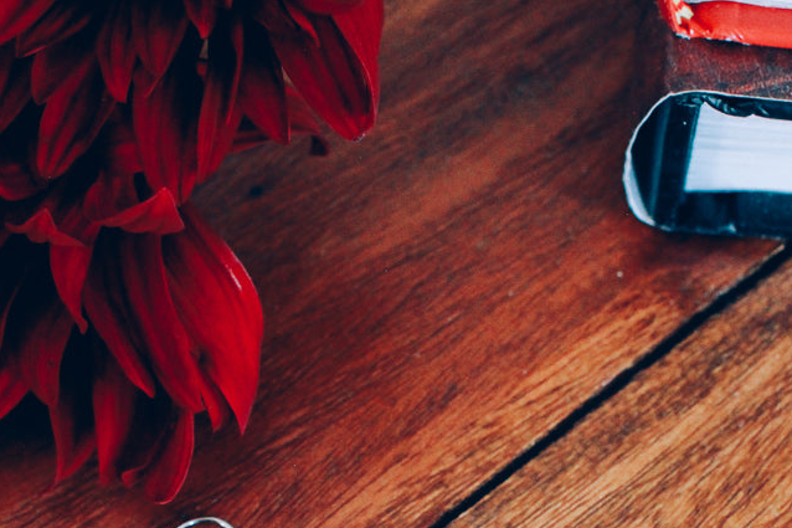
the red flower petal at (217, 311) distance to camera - 20.5 cm
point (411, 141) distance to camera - 24.4 cm
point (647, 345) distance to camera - 23.2 cm
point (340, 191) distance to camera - 24.2 cm
